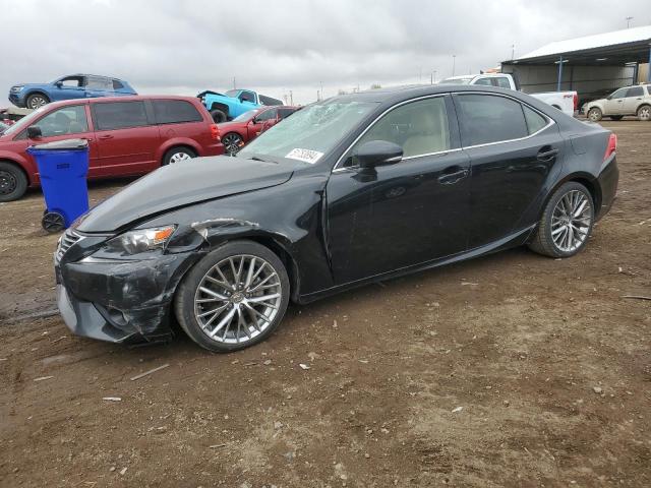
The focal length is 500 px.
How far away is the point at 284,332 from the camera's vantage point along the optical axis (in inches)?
133

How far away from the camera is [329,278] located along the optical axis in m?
3.40

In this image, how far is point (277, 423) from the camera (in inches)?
97.2

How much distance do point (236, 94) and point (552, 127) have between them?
59.9 ft

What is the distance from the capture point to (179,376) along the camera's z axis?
291 centimetres

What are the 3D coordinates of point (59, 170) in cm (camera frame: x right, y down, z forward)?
(-324, -90, 614)

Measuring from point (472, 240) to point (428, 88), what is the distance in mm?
1233

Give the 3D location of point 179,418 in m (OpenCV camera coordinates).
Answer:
(-0.73, 0.88, 2.54)

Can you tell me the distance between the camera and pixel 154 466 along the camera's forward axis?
2.21m

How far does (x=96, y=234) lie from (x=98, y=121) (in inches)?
272

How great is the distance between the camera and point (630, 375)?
8.95 feet

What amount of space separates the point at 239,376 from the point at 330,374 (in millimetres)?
517

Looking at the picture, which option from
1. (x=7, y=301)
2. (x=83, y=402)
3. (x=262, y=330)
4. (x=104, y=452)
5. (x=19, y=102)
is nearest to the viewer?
(x=104, y=452)

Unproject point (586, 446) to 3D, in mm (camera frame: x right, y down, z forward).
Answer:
(1146, 891, 2215)

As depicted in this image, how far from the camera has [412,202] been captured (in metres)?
3.58

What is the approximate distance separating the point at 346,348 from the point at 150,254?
1.31 metres

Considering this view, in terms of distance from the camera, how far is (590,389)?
262cm

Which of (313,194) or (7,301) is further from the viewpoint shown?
(7,301)

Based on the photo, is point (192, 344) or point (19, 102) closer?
point (192, 344)

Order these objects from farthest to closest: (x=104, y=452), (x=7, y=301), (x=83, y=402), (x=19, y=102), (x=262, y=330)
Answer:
(x=19, y=102) > (x=7, y=301) > (x=262, y=330) > (x=83, y=402) > (x=104, y=452)

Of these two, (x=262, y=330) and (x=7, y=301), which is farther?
(x=7, y=301)

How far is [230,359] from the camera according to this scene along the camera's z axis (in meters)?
3.06

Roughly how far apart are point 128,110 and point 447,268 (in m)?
7.24
